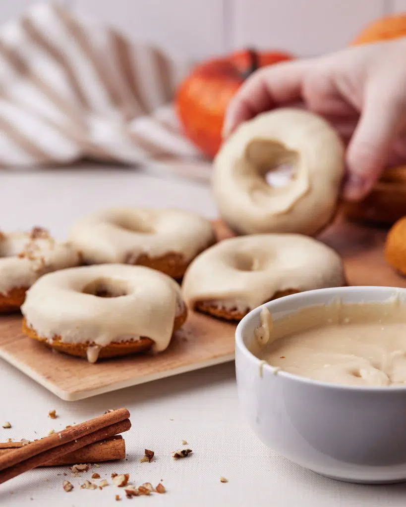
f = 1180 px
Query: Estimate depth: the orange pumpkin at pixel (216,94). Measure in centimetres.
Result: 94.7 cm.
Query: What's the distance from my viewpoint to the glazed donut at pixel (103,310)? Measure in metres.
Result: 0.570 m.
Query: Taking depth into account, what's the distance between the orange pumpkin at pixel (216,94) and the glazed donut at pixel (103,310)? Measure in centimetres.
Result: 41.2 cm.
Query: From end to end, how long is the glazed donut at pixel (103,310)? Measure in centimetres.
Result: 7.9 cm.
